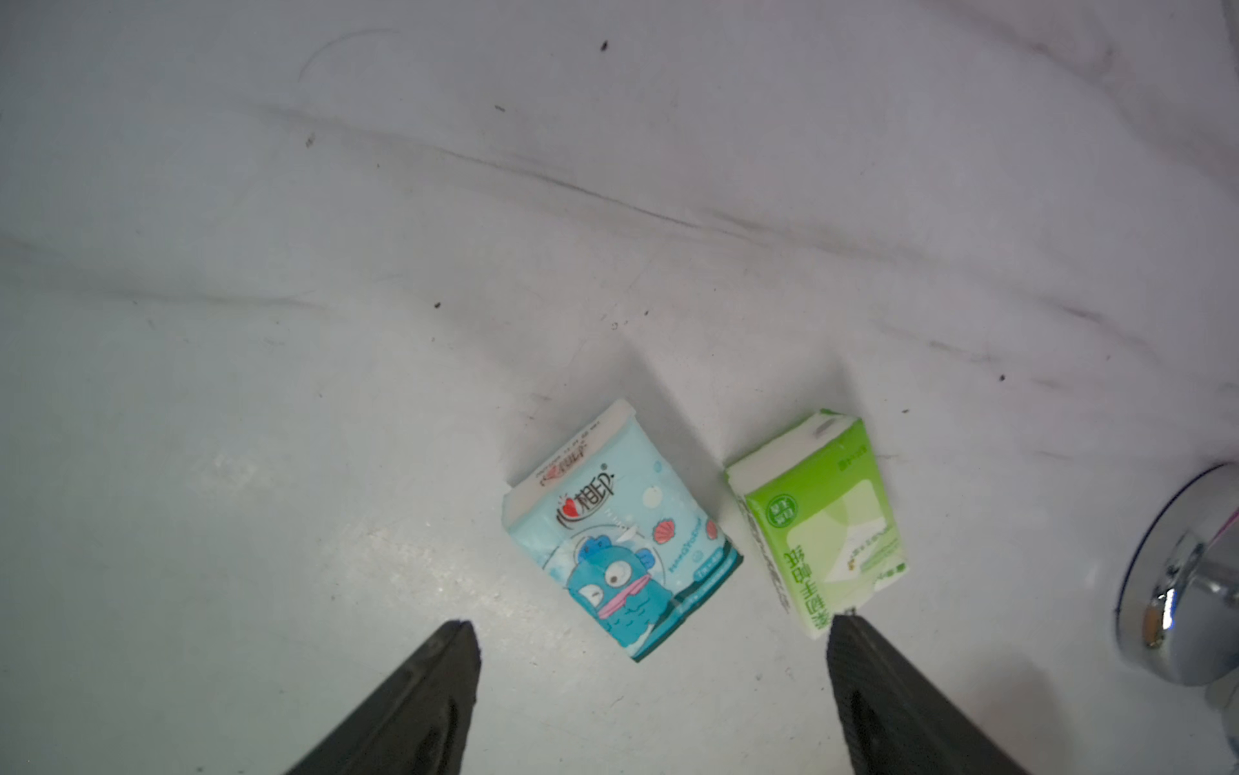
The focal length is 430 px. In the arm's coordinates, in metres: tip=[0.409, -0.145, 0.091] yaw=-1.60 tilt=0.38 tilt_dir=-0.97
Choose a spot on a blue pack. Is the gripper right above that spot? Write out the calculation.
Blue pack: pixel (604, 518)
Going straight down, the gripper lands at: (589, 523)
Offset right in the picture ~ 0.004 m
Offset up in the picture ~ 0.000 m
Picture right, in the arm's axes = (cos(yaw), sin(yaw)) = (cos(-1.60), sin(-1.60)) = (-0.029, -1.000)
Picture up, in the arm's axes = (-sin(yaw), cos(yaw)) = (1.000, -0.029)
Move = offset right * picture right + offset up * picture up = 0.004 * (-0.029, -1.000) + 0.000 * (1.000, -0.029) = (0.000, -0.004) m
Target = tip + move = (0.409, -0.145) + (0.000, -0.004) = (0.409, -0.149) m
Length of the move = sqrt(0.000**2 + (-0.004)**2) = 0.004 m
Lined up (within 0.02 m)? 0.004 < 0.02, so yes
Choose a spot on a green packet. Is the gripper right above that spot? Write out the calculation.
Green packet: pixel (806, 485)
Going straight down, the gripper lands at: (589, 523)
Offset right in the picture ~ 0.079 m
Offset up in the picture ~ 0.000 m
Picture right, in the arm's axes = (cos(yaw), sin(yaw)) = (cos(-1.60), sin(-1.60)) = (-0.029, -1.000)
Picture up, in the arm's axes = (-sin(yaw), cos(yaw)) = (1.000, -0.029)
Move = offset right * picture right + offset up * picture up = 0.079 * (-0.029, -1.000) + 0.000 * (1.000, -0.029) = (-0.002, -0.079) m
Target = tip + move = (0.409, -0.145) + (-0.002, -0.079) = (0.407, -0.224) m
Length of the move = sqrt((-0.002)**2 + (-0.079)**2) = 0.079 m
Lined up (within 0.02 m)? 0.079 >= 0.02, so no
